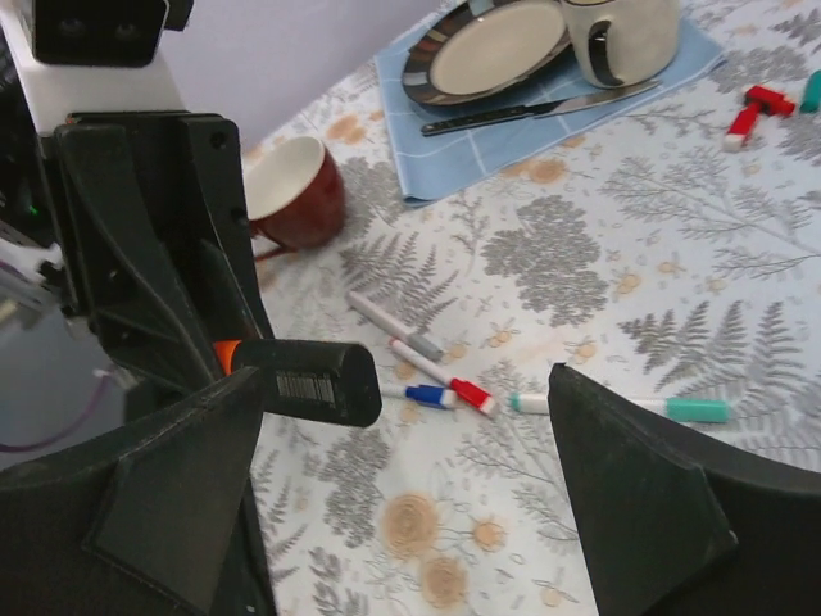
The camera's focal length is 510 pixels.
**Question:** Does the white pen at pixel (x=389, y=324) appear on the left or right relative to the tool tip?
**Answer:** left

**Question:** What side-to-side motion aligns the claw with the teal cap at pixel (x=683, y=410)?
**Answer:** My estimate is 0.153 m to the right.

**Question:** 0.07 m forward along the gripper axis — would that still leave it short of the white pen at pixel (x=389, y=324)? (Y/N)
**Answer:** Y

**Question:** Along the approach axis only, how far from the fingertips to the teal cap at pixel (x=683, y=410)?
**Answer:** About 0.058 m.

